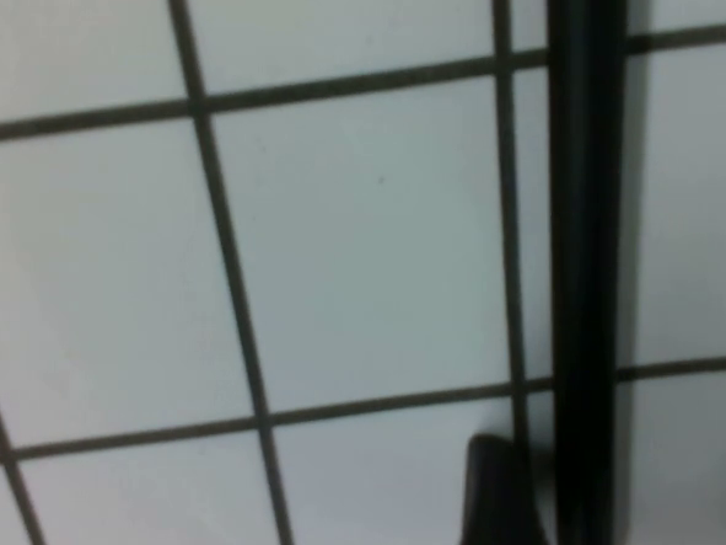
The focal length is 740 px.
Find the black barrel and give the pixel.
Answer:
(587, 273)

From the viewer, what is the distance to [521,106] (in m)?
0.100

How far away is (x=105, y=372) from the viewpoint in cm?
11.2

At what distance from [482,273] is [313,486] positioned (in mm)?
46

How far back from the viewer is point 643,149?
10.0 cm

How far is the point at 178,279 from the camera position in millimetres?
107

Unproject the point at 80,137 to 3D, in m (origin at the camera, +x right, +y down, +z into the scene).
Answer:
(-0.037, -0.018, 0.098)

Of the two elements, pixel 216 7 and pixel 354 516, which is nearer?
pixel 216 7

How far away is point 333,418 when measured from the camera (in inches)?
4.66

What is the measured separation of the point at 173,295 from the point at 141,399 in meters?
0.019

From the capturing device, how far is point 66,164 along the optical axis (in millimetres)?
99

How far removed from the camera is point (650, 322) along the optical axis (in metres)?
0.112

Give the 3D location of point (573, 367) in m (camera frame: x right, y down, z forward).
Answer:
(0.031, 0.014, 0.112)

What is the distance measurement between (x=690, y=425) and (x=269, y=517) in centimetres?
7.1

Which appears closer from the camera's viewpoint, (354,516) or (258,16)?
(258,16)

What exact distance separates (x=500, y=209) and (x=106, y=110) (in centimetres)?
5.5

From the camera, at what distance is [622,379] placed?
4.55 inches
